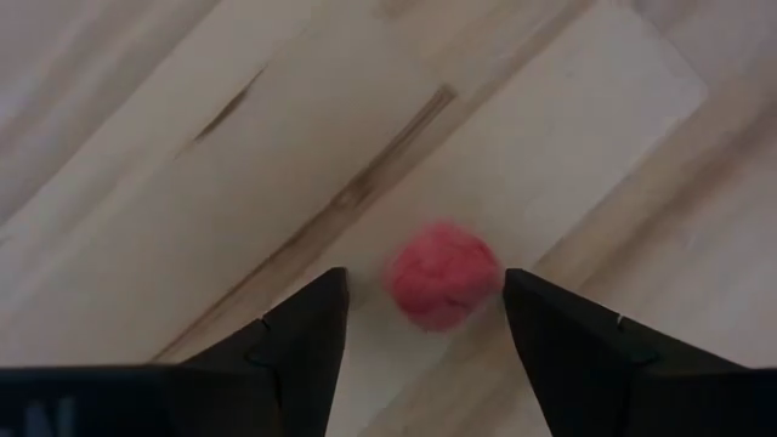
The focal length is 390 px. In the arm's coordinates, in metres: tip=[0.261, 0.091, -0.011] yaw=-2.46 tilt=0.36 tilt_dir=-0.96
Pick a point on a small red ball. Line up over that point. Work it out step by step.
Small red ball: at (441, 273)
Where the gripper would land: (427, 290)
Offset right in the image ≈ 0.004 m
Offset up in the image ≈ 0.005 m
Image right, in the arm's axes = (cos(yaw), sin(yaw)) = (cos(-2.46), sin(-2.46)) = (-0.777, -0.630)
Image up, in the arm's axes = (-sin(yaw), cos(yaw)) = (0.630, -0.777)
Move = offset right × image right + offset up × image up = 0.004 × (-0.777, -0.630) + 0.005 × (0.630, -0.777) = (0.000, -0.006) m
Goal = tip + move = (0.261, 0.091) + (0.000, -0.006) = (0.261, 0.085) m
Length of the move = √(0.000² + (-0.006)²) = 0.006 m
Lined up before moving (within 0.02 m)? 0.006 < 0.02, so yes
